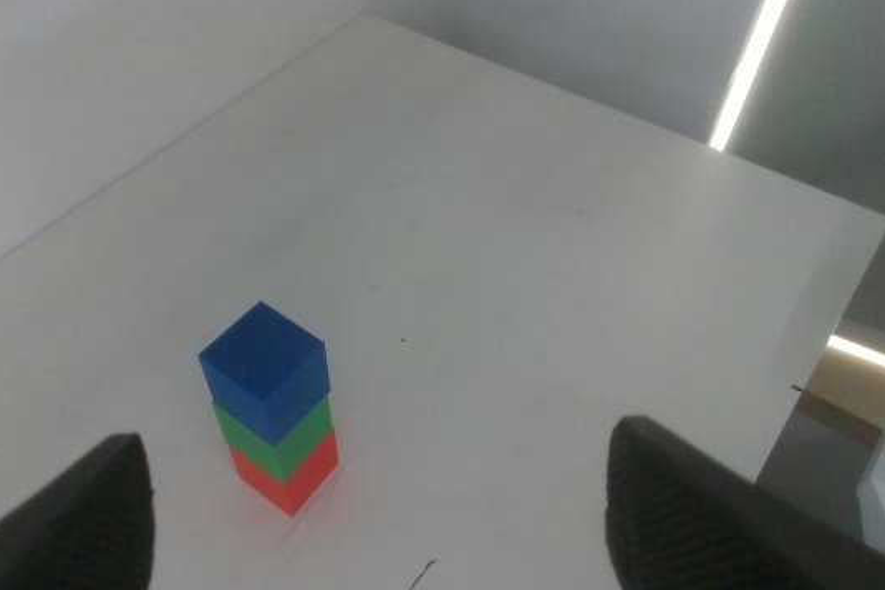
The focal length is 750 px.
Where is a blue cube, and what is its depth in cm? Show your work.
Position in the image: (264, 363)
Opposite edges: (227, 330), (308, 411)
Size in the image = √((308 − 227)² + (411 − 330)²) = 115 px
Actual size ≈ 6.5 cm
Depth = focal length × actual size ÷ size in the image = 750 × 6.5 ÷ 115 = 42.4 cm
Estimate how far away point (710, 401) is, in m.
0.55
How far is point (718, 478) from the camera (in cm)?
9.4
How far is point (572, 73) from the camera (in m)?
0.92
